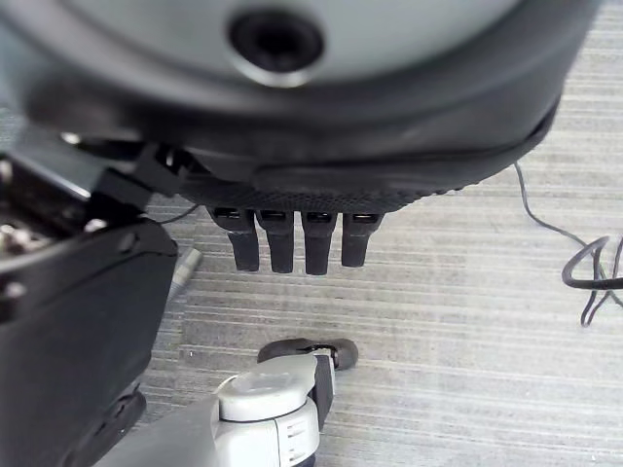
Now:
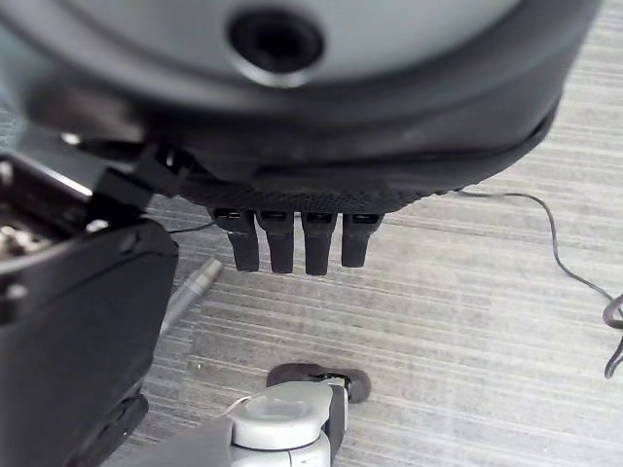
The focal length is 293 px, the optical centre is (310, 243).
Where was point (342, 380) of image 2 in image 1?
[328, 350]
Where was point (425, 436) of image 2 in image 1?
[413, 393]
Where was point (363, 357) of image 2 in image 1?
[348, 326]
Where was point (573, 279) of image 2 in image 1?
[545, 228]
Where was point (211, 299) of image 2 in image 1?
[195, 288]
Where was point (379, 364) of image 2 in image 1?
[363, 331]
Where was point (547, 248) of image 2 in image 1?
[518, 200]
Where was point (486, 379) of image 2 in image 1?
[466, 334]
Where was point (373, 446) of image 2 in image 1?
[365, 408]
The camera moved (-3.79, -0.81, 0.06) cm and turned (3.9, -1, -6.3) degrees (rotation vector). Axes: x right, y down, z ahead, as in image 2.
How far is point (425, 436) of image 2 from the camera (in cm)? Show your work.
Match in image 1: (413, 393)
Lens distortion: small
With the camera's turn undone = (413, 393) rotated by (-3.9, 1, 6.3) degrees = (404, 431)
Shift in x = 404 - 425 = -21 px
Pixels from centre = 404 - 310 = 94 px
Depth = (focal length × move right - pixels from centre × move ahead) / shift = (293 × (-3.79) - 94 × 0.06) / (-21) = (-1110.47 - 5.64) / (-21) = -1116.11 / (-21) = 53.1 cm
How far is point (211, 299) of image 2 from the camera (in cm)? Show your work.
Match in image 1: (195, 288)
Lens distortion: small
With the camera's turn undone = (195, 288) rotated by (-3.9, 1, 6.3) degrees = (194, 295)
Shift in x = 194 - 211 = -17 px
Pixels from centre = 194 - 310 = -116 px
Depth = (focal length × move right - pixels from centre × move ahead) / shift = (293 × (-3.79) - (-116) × 0.06) / (-17) = (-1110.47 - (-6.96)) / (-17) = -1103.51 / (-17) = 64.9 cm
